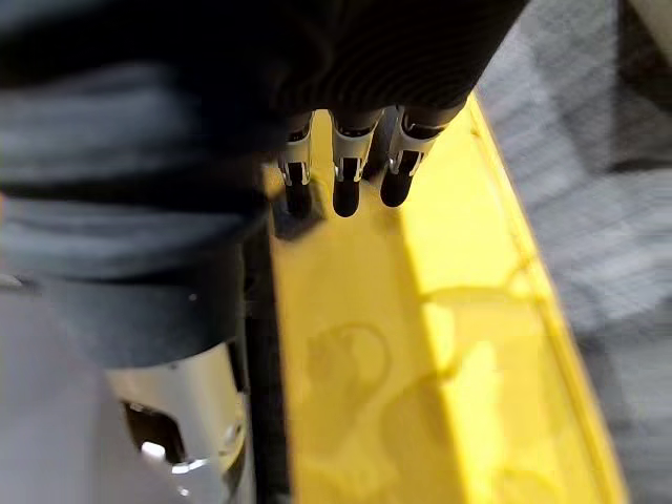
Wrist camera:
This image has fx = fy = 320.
The surface at (222, 445) has a depth from the camera of 9 centimetres.
In camera coordinates, the surface at (581, 172) has a depth of 49 centimetres.
Between the surface at (71, 227) and the surface at (654, 162), the lens is nearest to the surface at (71, 227).
The scene depth at the surface at (320, 408) is 47 centimetres.
